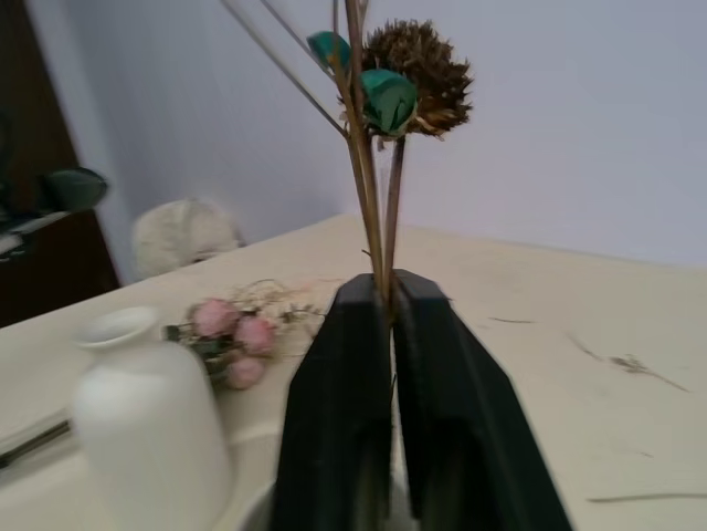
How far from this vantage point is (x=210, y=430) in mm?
263

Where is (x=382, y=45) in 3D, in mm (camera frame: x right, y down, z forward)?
(8, -49, 98)

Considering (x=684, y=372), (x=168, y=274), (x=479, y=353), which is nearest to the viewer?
(x=479, y=353)

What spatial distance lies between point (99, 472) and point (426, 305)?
0.854 ft

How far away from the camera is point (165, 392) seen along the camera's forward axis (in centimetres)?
24.5

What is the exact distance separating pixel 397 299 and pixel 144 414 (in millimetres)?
215

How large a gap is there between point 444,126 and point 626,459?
292 mm

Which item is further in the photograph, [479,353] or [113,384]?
[113,384]

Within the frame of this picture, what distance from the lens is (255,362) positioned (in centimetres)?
39.2

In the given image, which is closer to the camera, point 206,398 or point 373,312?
point 373,312

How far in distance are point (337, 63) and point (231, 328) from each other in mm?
329

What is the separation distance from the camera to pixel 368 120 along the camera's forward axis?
9.4cm

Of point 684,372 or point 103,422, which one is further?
point 684,372

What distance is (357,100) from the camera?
9.4 cm

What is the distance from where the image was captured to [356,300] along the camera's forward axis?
7.9cm

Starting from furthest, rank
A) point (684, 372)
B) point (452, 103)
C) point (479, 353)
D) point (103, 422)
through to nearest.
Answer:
point (684, 372)
point (103, 422)
point (452, 103)
point (479, 353)

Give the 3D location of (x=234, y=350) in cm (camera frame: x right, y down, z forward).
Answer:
(-10.0, 7.6, 39.0)

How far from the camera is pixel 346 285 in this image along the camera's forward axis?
8.6 centimetres

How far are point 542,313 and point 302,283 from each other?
12.73 inches

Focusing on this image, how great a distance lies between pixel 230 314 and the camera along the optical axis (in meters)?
0.399

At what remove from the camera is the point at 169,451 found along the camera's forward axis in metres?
0.247

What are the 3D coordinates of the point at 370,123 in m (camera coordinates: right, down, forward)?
(0.005, -0.030, 0.094)

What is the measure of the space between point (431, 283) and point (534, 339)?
39.8 cm
